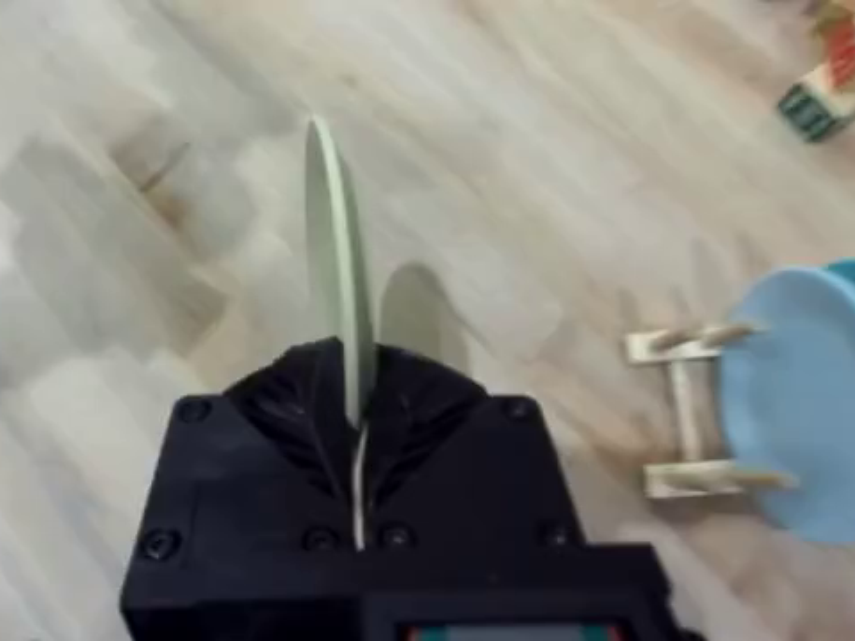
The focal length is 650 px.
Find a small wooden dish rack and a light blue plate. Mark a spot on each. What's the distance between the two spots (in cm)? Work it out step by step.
Small wooden dish rack: at (686, 413), depth: about 33.4 cm
Light blue plate: at (820, 401), depth: about 26.9 cm
Gap across the image: about 2.7 cm
Depth gap = 33.4 - 26.9 = 6.5 cm
Total distance = sqrt(gap across the image^2 + depth gap^2) = sqrt(2.7^2 + 6.5^2) = 7.0 cm
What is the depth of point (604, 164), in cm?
37.7
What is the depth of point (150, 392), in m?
0.393
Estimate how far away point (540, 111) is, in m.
0.389
